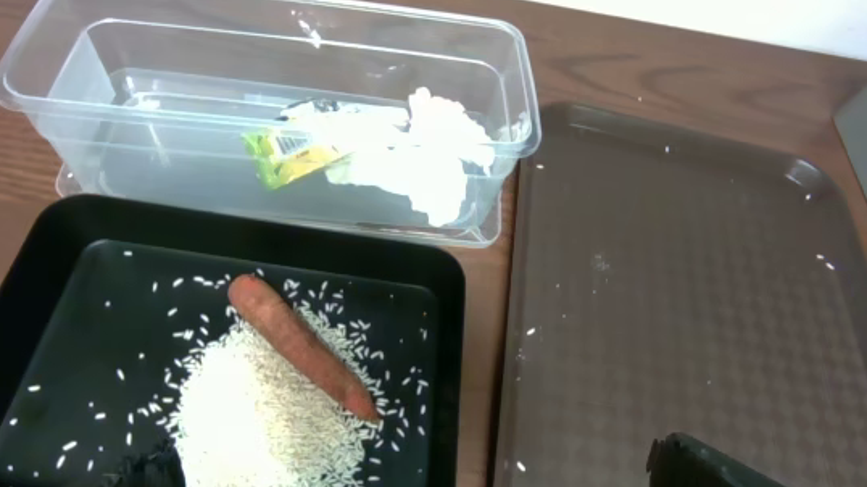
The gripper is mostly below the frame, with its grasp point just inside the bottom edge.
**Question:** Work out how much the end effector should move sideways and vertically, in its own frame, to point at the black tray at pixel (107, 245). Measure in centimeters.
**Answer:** Left 21.0 centimeters, then down 6.6 centimeters

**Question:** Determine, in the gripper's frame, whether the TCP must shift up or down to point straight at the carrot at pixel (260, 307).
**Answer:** Down

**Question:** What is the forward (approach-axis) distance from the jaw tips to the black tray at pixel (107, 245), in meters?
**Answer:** 0.260 meters

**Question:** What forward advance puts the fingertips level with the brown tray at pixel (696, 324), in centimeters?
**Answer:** 26.8 centimeters

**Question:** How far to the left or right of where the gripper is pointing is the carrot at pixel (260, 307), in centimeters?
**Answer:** Left 9.3 centimeters

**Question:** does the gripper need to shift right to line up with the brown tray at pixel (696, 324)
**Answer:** Yep

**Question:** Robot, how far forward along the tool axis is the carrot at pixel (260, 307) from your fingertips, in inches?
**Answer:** 8.2 inches

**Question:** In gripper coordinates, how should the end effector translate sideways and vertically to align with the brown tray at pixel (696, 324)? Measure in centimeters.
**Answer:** Right 21.5 centimeters, then down 13.3 centimeters

